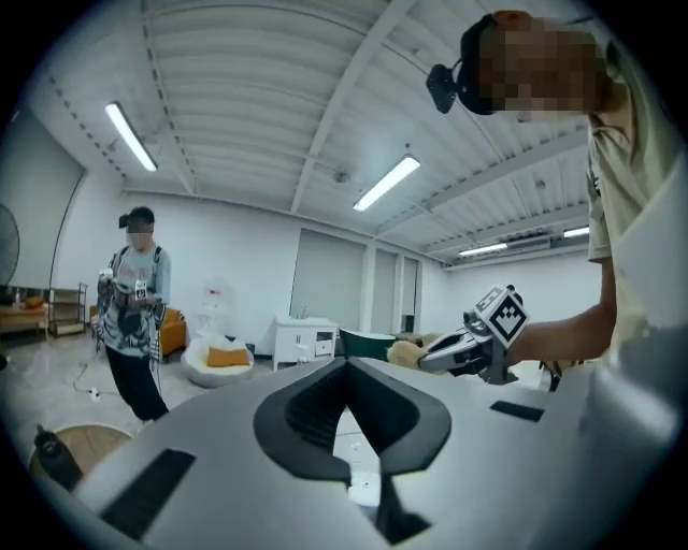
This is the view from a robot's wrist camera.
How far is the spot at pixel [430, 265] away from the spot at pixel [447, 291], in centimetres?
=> Around 122.7 cm, point to point.
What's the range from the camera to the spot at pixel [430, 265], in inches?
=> Depth: 179.9 in.
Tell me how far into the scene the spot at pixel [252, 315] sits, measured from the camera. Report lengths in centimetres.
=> Roughly 247.6 cm.
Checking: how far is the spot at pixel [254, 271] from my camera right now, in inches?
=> Close to 101.5 in.
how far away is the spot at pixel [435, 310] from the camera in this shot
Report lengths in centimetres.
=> Looks like 450.9 cm.
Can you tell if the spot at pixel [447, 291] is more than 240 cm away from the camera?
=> yes
